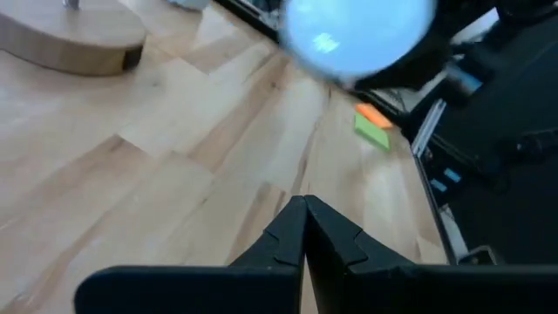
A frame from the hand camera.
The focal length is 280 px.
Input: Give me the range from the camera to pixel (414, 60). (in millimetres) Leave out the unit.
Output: 244
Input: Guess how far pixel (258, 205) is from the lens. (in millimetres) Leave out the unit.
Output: 279
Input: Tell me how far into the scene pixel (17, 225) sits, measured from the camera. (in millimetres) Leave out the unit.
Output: 167
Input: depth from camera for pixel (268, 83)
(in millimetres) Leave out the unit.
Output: 496
